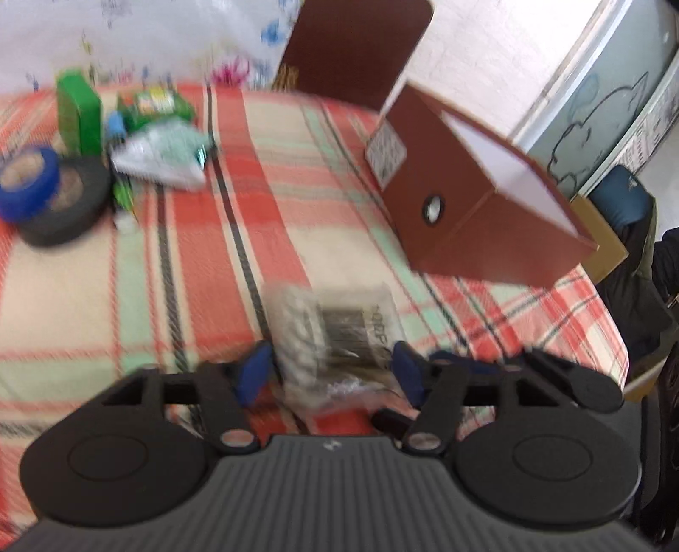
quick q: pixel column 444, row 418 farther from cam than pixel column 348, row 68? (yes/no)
no
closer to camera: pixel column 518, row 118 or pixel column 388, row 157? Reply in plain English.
Pixel column 388, row 157, I think.
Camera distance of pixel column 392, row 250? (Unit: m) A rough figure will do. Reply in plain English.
0.27 meters, roughly.
